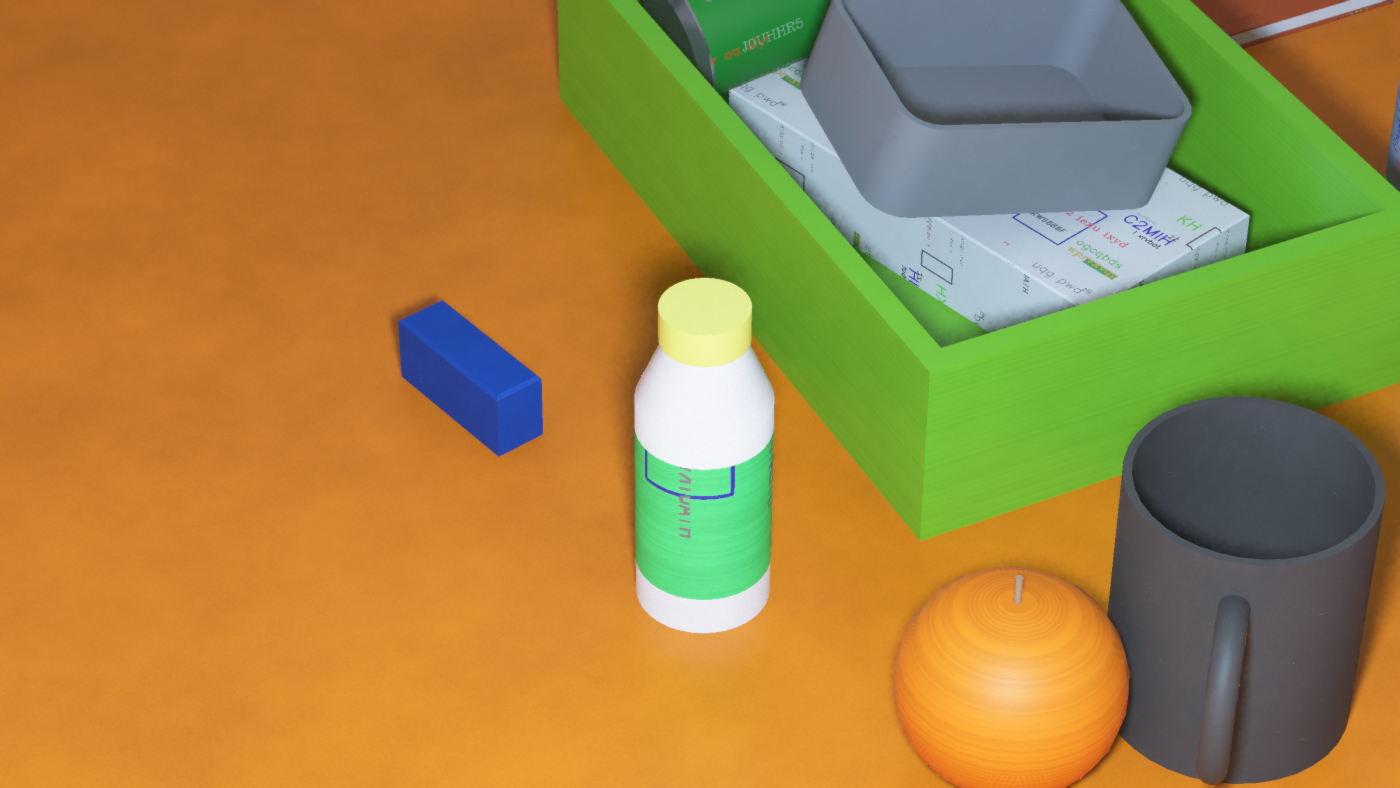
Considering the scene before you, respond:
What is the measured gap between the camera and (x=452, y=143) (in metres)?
1.433

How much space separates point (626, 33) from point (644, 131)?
0.127ft

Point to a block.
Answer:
(471, 378)

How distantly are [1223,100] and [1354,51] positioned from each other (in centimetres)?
15.2

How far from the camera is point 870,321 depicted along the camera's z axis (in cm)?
123.5

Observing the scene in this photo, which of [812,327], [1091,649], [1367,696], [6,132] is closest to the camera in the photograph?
[1091,649]

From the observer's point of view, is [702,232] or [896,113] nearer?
[896,113]

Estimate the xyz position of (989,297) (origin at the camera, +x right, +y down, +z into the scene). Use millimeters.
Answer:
(106, -35, 1325)

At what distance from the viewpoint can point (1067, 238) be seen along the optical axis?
131.9 centimetres

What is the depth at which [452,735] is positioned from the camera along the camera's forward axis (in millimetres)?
1174

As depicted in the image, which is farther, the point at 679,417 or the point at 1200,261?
the point at 1200,261

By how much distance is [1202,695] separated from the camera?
3.733ft

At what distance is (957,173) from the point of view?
1279 millimetres

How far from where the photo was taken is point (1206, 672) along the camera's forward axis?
1131 millimetres

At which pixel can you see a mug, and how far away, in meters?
(1233, 624), 1.096 meters

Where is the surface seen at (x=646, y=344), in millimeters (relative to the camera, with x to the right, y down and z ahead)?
(-20, -18, 1334)

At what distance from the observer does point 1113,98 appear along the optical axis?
4.452 feet

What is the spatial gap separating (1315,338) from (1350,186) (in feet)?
0.189

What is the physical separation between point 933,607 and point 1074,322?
0.138 metres
